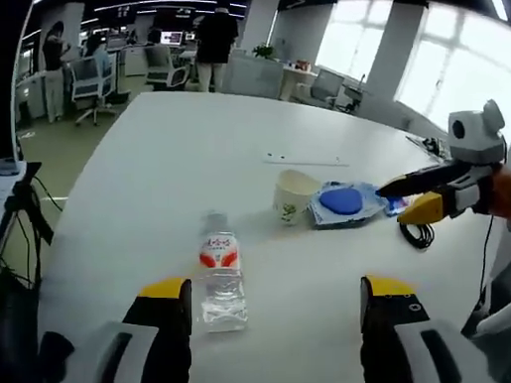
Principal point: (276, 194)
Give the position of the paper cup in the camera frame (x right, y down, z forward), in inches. (1.2, 0.4, 12.4)
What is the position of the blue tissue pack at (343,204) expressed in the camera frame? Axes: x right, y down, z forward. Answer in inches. (5.7, 1.4, 17.0)
